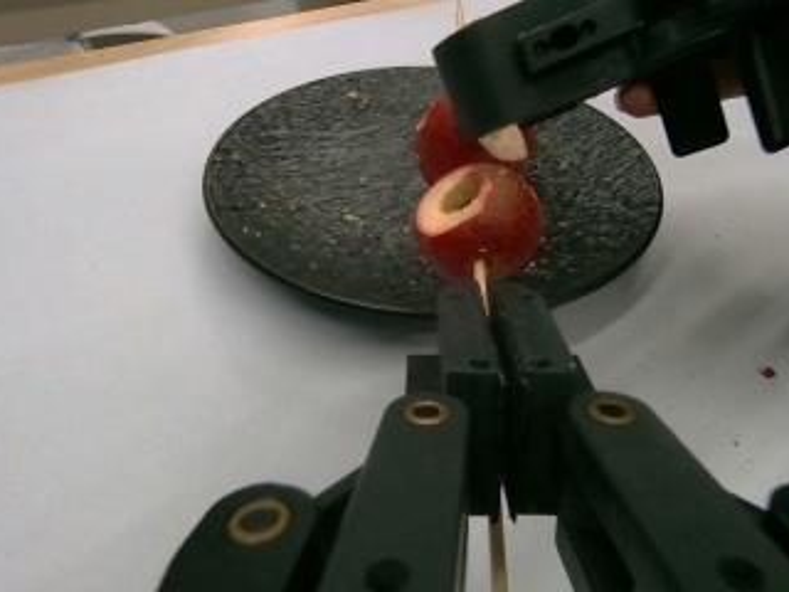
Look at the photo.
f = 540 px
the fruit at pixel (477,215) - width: 3cm
